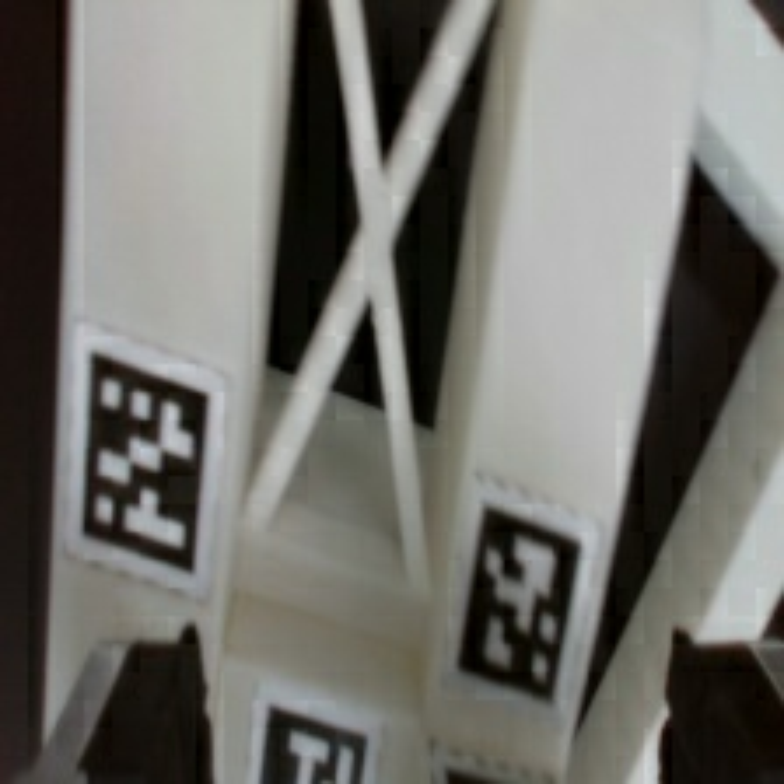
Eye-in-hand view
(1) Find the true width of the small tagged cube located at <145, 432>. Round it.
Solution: Close to 1 inch.
